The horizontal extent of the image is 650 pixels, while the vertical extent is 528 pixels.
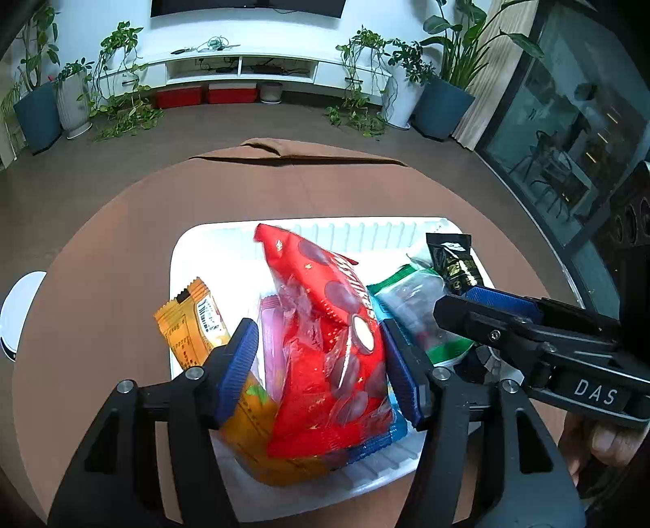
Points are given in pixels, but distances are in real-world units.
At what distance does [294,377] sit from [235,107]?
1895mm

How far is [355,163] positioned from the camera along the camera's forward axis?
0.374 m

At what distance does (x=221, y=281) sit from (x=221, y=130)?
4.719 ft

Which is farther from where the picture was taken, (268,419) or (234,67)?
(234,67)

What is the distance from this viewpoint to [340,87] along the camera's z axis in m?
1.480

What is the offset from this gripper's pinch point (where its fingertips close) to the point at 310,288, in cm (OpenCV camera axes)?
(-0.3, -2.2, -1.4)

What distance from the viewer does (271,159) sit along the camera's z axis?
1.097 ft

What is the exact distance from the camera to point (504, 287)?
0.966 feet

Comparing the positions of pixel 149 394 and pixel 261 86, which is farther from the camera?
pixel 261 86

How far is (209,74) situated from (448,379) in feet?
6.541

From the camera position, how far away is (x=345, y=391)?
3.73 inches

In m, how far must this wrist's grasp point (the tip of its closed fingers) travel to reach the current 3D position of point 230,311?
0.086

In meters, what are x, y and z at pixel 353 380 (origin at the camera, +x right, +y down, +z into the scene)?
(0.015, 0.050, 0.096)

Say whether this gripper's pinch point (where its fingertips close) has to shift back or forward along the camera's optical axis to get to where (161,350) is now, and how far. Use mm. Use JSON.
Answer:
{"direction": "forward", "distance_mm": 38}

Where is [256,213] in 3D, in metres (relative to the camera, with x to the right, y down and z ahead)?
(-0.067, -0.053, 0.273)

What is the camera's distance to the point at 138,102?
3.738 ft

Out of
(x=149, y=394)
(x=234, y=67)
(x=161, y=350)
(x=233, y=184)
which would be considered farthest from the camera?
(x=234, y=67)

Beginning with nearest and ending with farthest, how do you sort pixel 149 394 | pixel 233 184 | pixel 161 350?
pixel 149 394 < pixel 161 350 < pixel 233 184

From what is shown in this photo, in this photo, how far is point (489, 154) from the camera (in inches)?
79.87

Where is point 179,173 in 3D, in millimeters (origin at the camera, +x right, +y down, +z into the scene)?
(-186, -119, 288)

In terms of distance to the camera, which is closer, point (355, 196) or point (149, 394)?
point (149, 394)

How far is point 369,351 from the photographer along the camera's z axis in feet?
0.331

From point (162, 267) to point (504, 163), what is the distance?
9.571ft

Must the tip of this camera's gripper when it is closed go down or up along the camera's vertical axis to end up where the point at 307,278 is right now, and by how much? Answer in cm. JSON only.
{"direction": "up", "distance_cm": 2.7}

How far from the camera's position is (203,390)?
66 millimetres

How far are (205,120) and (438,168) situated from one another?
5.389ft
